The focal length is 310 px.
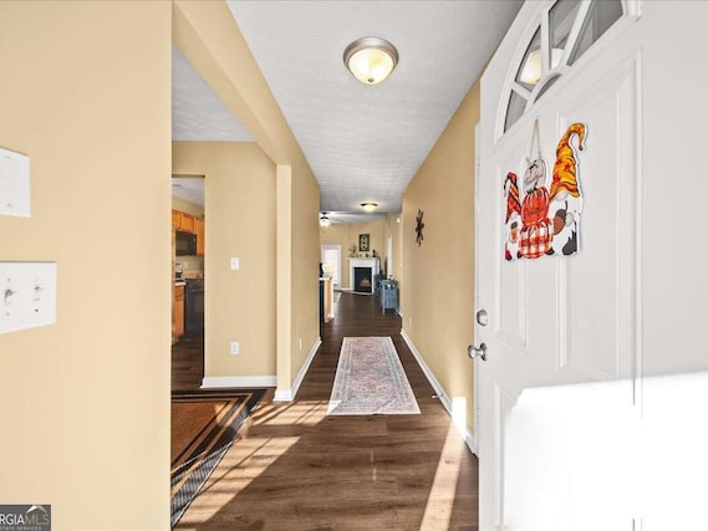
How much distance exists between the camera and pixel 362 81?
1797 mm

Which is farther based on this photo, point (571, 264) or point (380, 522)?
point (380, 522)

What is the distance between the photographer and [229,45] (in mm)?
1462

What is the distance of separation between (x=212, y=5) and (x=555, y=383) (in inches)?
70.4

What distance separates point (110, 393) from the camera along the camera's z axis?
805 millimetres

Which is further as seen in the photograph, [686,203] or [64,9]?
[64,9]

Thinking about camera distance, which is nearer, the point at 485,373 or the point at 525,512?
the point at 525,512

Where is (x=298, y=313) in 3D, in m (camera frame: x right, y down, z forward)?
(-0.55, 0.49, 3.21)

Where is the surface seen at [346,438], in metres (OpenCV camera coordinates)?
(-0.04, 1.19, 2.16)

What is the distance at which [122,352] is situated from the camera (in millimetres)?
843

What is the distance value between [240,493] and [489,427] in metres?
1.37

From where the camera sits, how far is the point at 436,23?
147cm

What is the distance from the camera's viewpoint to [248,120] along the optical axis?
75.0 inches

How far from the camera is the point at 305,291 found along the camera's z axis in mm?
3661

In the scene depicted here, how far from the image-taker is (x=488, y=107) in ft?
3.93

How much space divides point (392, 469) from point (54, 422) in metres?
1.68

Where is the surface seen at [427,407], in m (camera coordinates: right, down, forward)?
(0.62, 1.18, 2.60)

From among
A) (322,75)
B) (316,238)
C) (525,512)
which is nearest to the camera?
(525,512)

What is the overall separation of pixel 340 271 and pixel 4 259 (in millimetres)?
11676

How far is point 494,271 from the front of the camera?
113 centimetres

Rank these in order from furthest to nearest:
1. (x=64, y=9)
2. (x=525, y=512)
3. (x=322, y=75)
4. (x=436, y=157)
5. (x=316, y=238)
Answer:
(x=316, y=238) > (x=436, y=157) > (x=322, y=75) > (x=525, y=512) > (x=64, y=9)

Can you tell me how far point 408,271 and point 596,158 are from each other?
13.8 feet

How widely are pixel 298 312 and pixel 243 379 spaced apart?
85 centimetres
